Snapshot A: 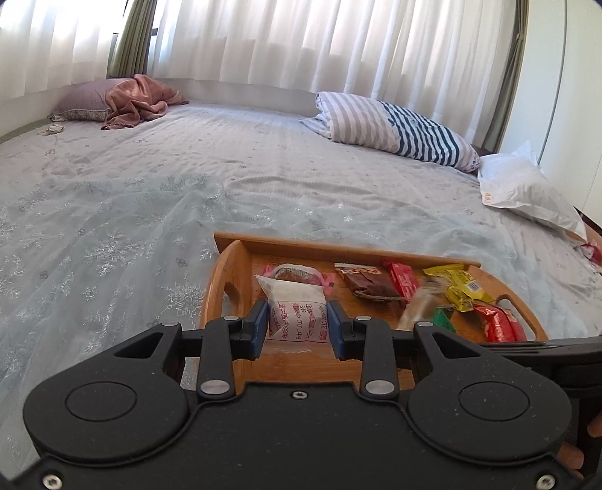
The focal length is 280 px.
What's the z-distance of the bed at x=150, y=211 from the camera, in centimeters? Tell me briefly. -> 31.6 centimeters from the camera.
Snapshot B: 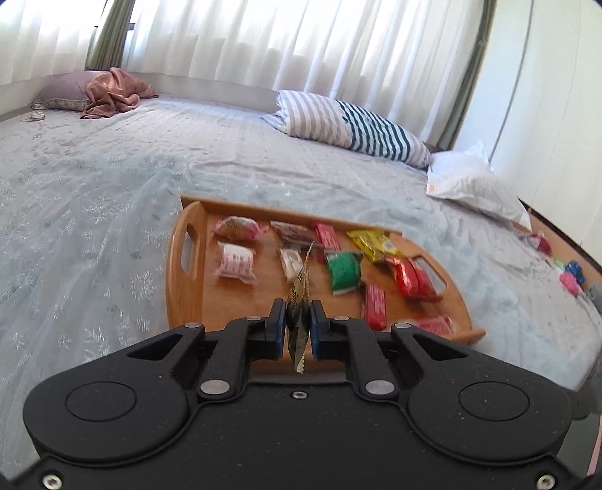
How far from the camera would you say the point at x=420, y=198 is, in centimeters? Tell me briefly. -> Approximately 92.0 centimeters.
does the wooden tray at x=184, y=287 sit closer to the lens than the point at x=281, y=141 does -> Yes
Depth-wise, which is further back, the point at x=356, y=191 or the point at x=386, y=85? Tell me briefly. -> It would be the point at x=386, y=85.
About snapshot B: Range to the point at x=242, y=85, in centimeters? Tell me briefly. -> It's roughly 146.5 centimeters from the lens.
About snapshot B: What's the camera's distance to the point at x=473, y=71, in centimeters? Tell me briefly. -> 148.3 centimeters.
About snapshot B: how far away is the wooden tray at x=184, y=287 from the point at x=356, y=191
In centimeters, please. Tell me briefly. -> About 52.7 centimeters apart.
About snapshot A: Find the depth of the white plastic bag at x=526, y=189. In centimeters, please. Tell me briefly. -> I'd say 77.2 centimeters.
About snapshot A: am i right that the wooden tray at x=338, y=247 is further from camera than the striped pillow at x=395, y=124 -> No
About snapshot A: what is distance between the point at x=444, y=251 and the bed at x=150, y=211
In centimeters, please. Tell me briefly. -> About 43.5 centimeters.
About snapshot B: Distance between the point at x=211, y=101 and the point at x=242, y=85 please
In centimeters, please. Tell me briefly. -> That's roughly 20.5 centimeters.
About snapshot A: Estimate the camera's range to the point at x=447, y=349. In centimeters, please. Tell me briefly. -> 8.2 centimeters or so.
